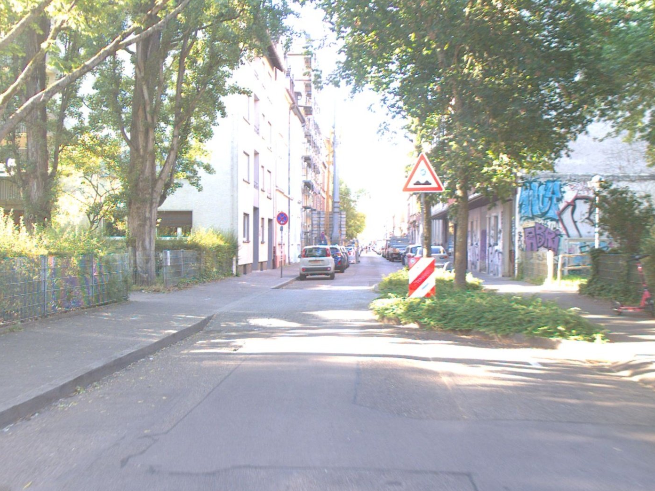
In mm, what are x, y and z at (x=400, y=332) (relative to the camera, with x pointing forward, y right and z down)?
(13759, 1315, 1496)

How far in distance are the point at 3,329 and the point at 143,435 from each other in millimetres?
6500

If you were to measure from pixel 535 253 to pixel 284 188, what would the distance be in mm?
27058

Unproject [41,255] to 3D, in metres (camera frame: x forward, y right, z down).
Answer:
(13.61, -5.13, 0.17)

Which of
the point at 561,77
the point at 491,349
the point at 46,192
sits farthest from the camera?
the point at 46,192

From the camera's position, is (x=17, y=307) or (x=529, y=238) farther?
(x=529, y=238)

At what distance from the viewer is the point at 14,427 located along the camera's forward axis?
272 inches

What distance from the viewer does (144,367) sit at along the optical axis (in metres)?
10.5

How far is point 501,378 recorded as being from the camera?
9211 millimetres

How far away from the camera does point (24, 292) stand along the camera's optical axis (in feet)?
42.7

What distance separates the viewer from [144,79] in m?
22.7

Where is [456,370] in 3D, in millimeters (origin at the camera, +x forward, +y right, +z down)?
(9683, 1639, 1522)

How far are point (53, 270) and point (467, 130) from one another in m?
8.24

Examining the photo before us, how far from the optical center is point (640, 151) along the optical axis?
31.3 m

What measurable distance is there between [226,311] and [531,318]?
23.3 feet

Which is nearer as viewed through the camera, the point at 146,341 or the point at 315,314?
the point at 146,341

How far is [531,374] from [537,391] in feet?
3.92

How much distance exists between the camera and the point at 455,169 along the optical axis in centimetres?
1454

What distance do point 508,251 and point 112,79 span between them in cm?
1972

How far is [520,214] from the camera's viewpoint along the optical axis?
31.5 m

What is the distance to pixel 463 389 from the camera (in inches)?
330

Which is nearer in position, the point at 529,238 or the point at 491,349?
the point at 491,349

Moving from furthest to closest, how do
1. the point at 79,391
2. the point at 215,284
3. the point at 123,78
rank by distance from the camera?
the point at 215,284 > the point at 123,78 > the point at 79,391
